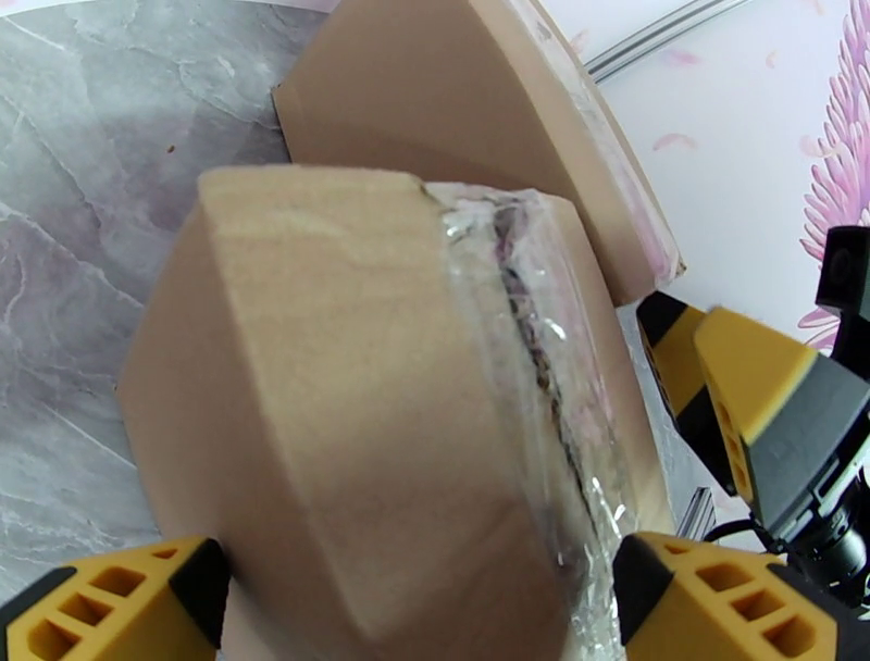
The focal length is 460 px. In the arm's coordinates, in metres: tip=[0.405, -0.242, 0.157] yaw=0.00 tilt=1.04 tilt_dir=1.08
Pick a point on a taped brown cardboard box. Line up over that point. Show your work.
Taped brown cardboard box: at (445, 90)
Where the gripper would land: (435, 565)
Offset right in the image ≈ 0.022 m
Offset up in the image ≈ 0.185 m
Image right, in the arm's axes = (cos(yaw), sin(yaw)) = (cos(0.00), sin(0.00)) = (1.000, 0.000)
Image up, in the arm's axes = (-sin(yaw), cos(yaw)) = (0.000, 1.000)
Move = offset right × image right + offset up × image up = 0.022 × (1.000, 0.000) + 0.185 × (0.000, 1.000) = (0.022, 0.185) m
New position = tip + move = (0.405, -0.242) + (0.022, 0.185) = (0.427, -0.057) m
Length of the move = √(0.022² + 0.185²) = 0.186 m
Already lined up (within 0.02 m)? 0.186 ≥ 0.02, so no
